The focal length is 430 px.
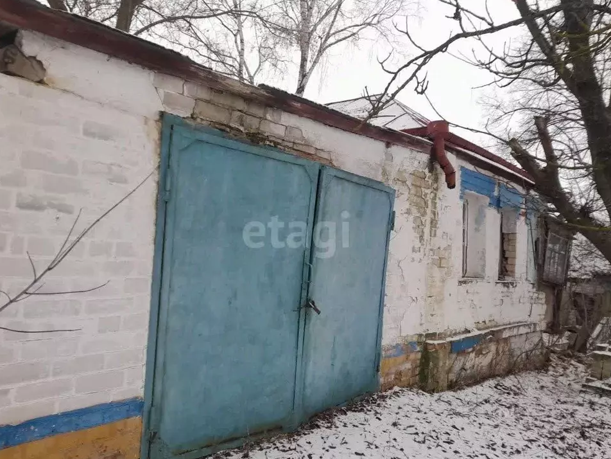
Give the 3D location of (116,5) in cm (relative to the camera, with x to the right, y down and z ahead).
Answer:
(-291, -344, 658)

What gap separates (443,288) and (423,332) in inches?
23.8

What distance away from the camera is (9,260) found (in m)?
2.03

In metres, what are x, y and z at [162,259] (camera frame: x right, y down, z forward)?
(-0.86, 0.18, 2.57)

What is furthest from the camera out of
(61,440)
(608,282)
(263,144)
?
(608,282)

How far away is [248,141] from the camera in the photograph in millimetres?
3043

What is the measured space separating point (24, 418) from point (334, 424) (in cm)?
232

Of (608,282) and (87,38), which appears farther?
(608,282)

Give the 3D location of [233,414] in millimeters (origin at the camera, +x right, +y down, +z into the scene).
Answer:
(-501, 1280, 2950)

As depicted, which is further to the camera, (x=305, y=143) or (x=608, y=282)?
(x=608, y=282)

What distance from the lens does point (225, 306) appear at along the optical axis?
289 centimetres

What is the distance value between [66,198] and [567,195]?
238 inches

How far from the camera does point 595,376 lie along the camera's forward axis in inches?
257

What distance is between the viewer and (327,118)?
3.72 meters

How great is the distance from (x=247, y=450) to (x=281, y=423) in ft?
1.31

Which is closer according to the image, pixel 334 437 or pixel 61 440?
pixel 61 440

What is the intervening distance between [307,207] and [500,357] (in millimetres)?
4617

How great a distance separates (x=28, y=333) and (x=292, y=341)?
182cm

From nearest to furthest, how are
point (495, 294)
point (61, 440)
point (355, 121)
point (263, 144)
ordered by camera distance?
point (61, 440)
point (263, 144)
point (355, 121)
point (495, 294)

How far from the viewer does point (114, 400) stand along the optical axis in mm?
2390

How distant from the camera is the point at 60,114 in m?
2.19

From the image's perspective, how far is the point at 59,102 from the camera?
2.19 metres

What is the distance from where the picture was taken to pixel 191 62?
267cm
